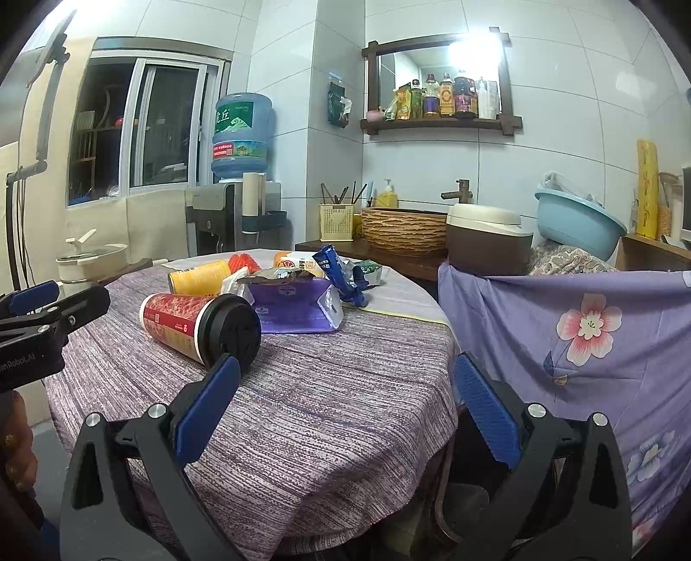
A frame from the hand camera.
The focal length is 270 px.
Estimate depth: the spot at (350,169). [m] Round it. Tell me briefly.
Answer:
Approximately 1.21 meters.
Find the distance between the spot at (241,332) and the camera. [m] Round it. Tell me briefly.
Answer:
Maybe 0.26 meters.
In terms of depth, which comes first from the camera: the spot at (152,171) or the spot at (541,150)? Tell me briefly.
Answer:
It's the spot at (541,150).
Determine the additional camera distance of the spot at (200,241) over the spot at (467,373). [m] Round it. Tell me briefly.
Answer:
By about 1.01 meters.
